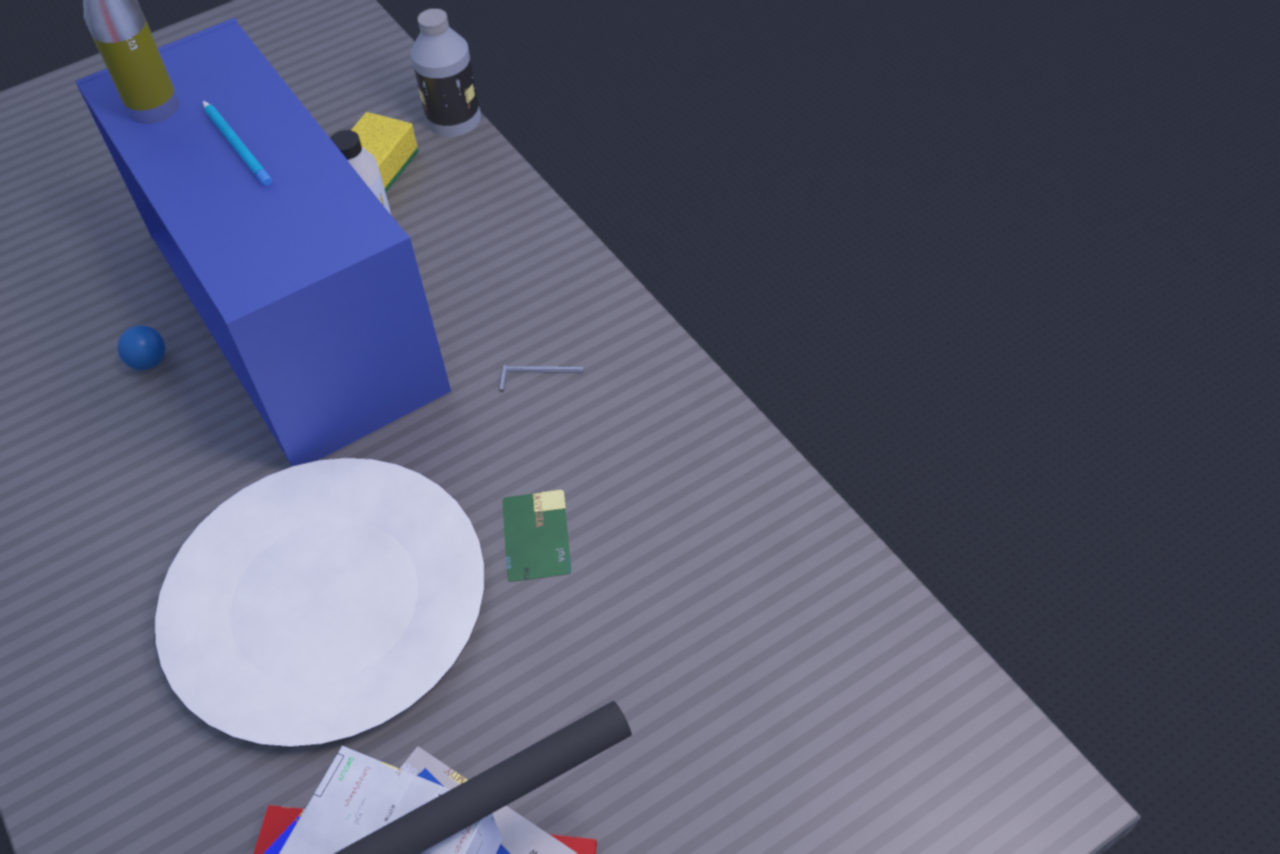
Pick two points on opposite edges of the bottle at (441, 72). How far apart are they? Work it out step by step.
Actual size: about 5.9 cm
Endpoints: (416, 78), (471, 67)
Size in the image = sqrt((471 - 416)^2 + (78 - 67)^2) = 56 px
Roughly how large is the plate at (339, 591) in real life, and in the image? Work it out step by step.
Actual size: about 26.8 cm
Endpoints: (167, 678), (471, 526)
Size in the image = sqrt((471 - 167)^2 + (678 - 526)^2) = 340 px
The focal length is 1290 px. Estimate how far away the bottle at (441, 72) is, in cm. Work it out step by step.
Depth = focal length * actual size / size in the image = 1290 * 5.9 / 56 = 135.9 cm
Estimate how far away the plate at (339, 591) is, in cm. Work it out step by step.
Depth = focal length * actual size / size in the image = 1290 * 26.8 / 340 = 101.7 cm
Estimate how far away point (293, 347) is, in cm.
105.1
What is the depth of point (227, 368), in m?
1.233
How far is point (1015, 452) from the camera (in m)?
2.174
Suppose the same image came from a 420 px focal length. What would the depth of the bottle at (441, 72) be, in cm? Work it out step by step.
Depth = focal length * actual size / size in the image = 420 * 5.9 / 56 = 44.2 cm
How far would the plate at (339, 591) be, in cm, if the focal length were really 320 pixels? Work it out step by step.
Depth = focal length * actual size / size in the image = 320 * 26.8 / 340 = 25.2 cm
